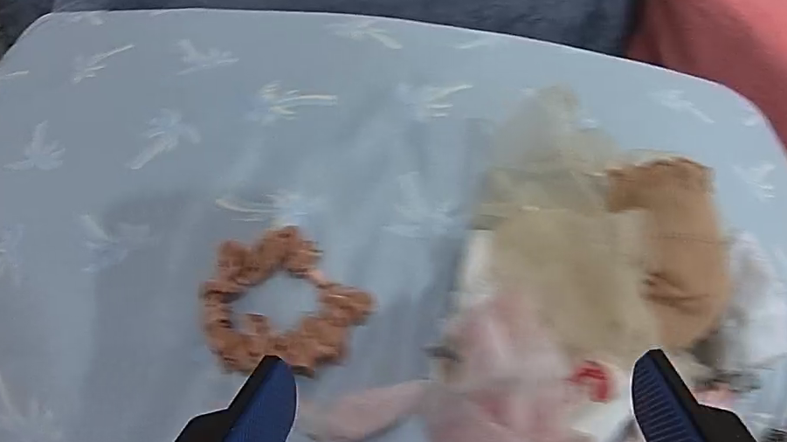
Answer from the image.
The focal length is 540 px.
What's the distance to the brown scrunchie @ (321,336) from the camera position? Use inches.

8.6 inches

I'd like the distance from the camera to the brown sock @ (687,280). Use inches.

8.2 inches

